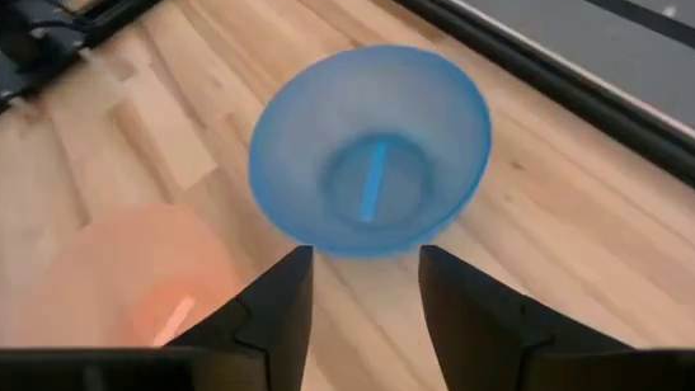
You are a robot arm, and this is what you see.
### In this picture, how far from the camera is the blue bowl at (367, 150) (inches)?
About 14.3 inches.

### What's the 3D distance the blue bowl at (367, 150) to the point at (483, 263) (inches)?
About 5.4 inches.

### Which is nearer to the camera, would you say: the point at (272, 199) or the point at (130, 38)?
The point at (272, 199).

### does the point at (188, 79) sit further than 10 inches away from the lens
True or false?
True.

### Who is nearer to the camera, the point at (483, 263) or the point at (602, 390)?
The point at (602, 390).

